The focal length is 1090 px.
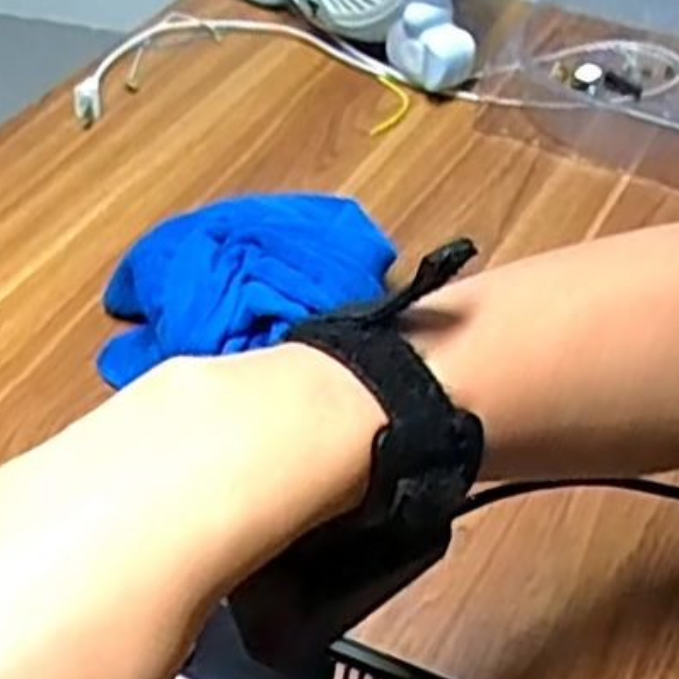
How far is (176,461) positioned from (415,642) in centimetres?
27.2

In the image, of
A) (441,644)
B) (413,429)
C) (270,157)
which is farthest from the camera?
(270,157)

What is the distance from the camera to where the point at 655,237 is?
354 millimetres

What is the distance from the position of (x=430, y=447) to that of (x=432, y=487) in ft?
0.037

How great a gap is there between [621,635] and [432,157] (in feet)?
1.225

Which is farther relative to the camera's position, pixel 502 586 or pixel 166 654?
pixel 502 586

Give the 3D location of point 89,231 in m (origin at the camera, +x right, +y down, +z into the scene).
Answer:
(-0.166, -0.072, 0.715)

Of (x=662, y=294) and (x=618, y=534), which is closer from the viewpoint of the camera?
(x=662, y=294)

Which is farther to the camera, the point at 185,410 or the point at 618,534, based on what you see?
the point at 618,534

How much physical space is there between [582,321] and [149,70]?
25.20 inches

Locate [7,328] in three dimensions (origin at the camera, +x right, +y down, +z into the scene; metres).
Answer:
(-0.199, -0.007, 0.647)

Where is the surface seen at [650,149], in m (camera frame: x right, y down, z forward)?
(0.218, -0.133, 0.760)

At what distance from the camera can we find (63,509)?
252 mm

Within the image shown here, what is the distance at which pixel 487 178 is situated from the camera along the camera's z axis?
74.9 cm

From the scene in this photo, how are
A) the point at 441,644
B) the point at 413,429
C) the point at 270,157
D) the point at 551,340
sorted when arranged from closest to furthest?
1. the point at 413,429
2. the point at 551,340
3. the point at 441,644
4. the point at 270,157

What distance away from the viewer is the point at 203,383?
0.276 m

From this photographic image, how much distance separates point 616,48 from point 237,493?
2.304 feet

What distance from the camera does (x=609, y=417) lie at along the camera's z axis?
12.78 inches

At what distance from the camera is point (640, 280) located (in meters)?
0.331

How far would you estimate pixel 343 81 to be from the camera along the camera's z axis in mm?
838

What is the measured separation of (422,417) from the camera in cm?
27.8

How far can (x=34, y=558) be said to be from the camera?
0.244 metres
